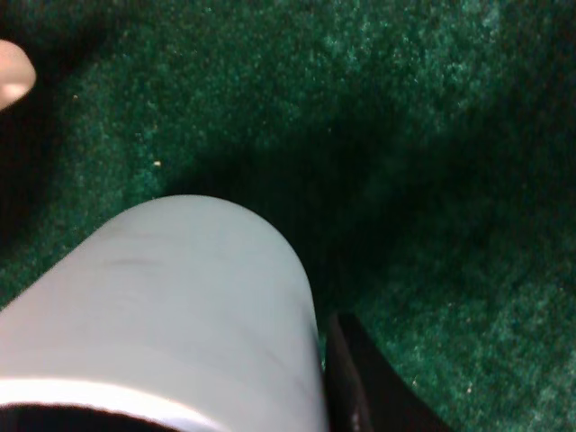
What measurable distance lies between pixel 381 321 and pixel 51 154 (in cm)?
11.5

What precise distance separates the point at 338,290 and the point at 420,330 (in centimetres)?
3.1

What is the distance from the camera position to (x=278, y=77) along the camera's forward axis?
0.534 ft

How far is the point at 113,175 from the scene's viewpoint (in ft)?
0.548

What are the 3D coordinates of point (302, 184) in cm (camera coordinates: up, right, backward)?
(0.9, 0.5, -16.9)

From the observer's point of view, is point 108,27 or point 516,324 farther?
point 516,324

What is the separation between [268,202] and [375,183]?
3.4 cm

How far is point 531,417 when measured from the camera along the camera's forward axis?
0.187 meters

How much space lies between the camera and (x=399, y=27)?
0.161 metres

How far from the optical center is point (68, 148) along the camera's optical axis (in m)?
0.165

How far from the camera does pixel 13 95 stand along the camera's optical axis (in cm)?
13.4

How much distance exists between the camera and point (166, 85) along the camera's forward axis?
0.162 metres

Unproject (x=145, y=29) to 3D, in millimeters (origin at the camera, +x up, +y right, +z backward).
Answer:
(53, -41, -159)

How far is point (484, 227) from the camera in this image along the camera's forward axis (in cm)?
17.4

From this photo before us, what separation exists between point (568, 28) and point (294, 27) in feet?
0.264

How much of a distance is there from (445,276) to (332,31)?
0.084m

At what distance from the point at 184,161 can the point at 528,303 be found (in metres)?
0.119

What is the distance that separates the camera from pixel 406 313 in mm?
179

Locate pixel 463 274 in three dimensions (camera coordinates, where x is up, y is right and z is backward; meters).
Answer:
(-0.020, 0.056, -0.177)

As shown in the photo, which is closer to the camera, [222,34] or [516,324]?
[222,34]
